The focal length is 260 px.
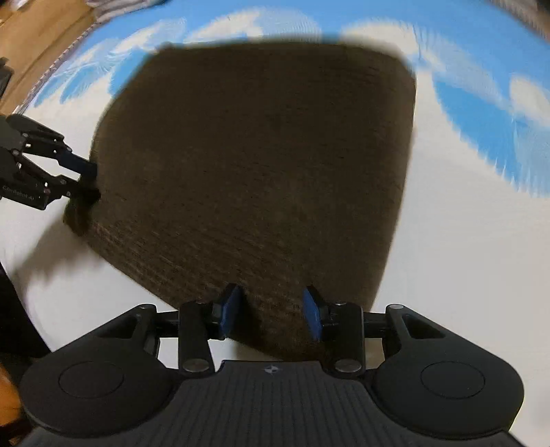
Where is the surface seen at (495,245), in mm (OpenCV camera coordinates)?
(239, 17, 202)

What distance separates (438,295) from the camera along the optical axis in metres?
0.205

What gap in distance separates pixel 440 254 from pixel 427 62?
0.318 metres

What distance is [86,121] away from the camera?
0.410 metres

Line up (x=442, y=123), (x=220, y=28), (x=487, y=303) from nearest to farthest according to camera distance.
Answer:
(x=487, y=303)
(x=442, y=123)
(x=220, y=28)

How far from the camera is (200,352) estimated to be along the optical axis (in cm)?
6.4

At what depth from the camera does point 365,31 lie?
1.122 ft

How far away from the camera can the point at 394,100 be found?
0.674 feet

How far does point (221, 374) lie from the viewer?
0.054 metres

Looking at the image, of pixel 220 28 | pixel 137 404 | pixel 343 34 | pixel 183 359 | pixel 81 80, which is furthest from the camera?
pixel 81 80

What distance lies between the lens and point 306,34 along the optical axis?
360mm

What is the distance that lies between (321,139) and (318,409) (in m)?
0.217

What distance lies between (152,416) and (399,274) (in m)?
0.230

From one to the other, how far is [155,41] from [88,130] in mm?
291

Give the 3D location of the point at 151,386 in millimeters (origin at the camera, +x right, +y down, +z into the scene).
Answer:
(-28, 36, 46)

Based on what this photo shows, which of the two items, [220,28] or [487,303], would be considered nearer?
[487,303]

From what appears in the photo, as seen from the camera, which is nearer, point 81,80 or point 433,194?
point 433,194

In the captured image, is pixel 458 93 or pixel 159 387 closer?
pixel 159 387

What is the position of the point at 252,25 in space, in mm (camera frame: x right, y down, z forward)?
(-46, -418, 402)

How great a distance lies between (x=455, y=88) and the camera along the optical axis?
0.270 m

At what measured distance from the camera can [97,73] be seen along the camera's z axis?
1.603 ft

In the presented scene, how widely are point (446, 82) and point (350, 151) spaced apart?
0.834 ft

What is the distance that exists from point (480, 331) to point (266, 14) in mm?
652
